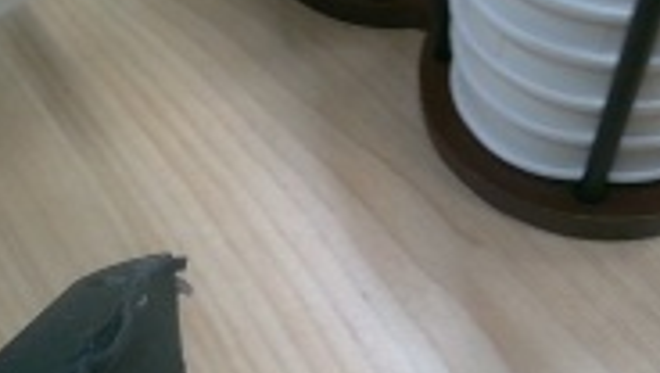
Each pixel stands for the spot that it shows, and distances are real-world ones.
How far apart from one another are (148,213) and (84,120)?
0.046 metres

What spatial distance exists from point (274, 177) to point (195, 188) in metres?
0.024

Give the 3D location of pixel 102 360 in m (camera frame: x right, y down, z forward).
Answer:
(-0.021, 0.016, 0.074)

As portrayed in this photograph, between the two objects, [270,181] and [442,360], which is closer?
[442,360]

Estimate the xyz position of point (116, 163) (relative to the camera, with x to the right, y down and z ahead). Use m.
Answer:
(-0.065, -0.007, 0.249)

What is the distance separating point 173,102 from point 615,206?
142 millimetres

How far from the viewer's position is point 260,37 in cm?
27.2

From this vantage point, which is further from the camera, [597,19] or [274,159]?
[274,159]

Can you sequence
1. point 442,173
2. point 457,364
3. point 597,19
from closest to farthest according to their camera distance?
point 597,19 → point 457,364 → point 442,173

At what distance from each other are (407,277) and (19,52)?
16.3cm

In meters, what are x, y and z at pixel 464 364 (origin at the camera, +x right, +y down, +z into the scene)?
(0.035, 0.045, 0.194)

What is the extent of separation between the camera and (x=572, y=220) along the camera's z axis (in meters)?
0.204

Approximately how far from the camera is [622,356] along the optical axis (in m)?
0.188

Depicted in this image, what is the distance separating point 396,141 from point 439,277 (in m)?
0.049

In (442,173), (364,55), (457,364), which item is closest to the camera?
(457,364)

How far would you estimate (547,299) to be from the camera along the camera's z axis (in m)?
0.200

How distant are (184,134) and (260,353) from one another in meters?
0.081

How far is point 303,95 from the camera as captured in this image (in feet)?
0.834

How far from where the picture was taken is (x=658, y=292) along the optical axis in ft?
0.646

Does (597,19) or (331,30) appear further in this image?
(331,30)

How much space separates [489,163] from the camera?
8.47 inches

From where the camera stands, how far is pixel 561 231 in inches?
8.23

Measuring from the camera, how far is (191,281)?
22.1 centimetres
